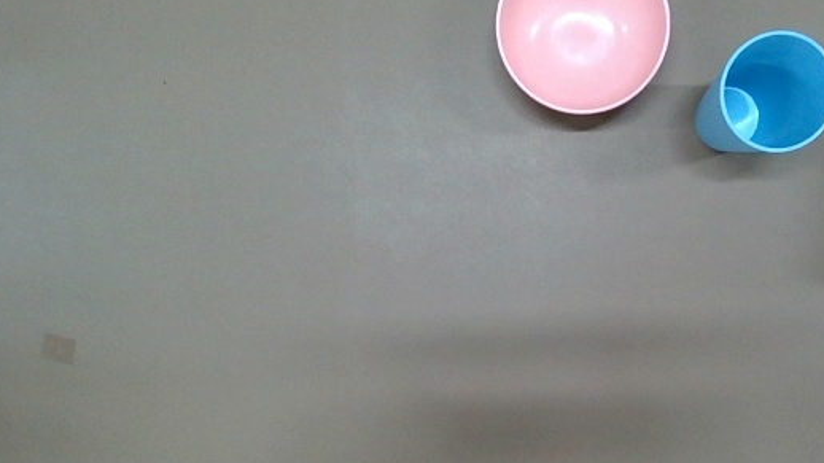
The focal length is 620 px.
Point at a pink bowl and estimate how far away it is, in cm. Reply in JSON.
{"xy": [584, 13], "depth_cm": 50.9}
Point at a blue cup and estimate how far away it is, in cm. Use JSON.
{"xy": [772, 101], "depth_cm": 49.9}
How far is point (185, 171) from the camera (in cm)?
54.1
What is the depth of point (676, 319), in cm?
54.8
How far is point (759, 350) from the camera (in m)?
0.550
